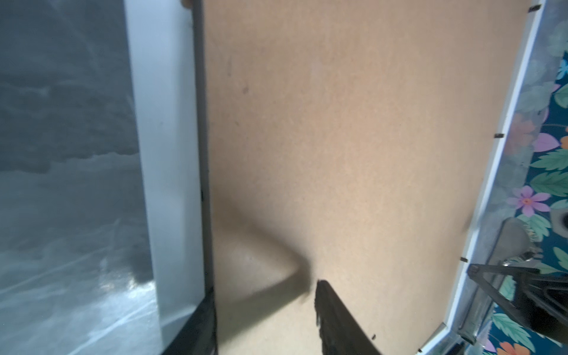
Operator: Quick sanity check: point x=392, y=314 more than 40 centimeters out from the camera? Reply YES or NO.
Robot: NO
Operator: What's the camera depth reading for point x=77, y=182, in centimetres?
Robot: 8
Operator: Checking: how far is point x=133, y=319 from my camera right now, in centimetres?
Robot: 10
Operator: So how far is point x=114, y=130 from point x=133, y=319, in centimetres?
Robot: 9
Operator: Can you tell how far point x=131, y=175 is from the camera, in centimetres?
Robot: 8
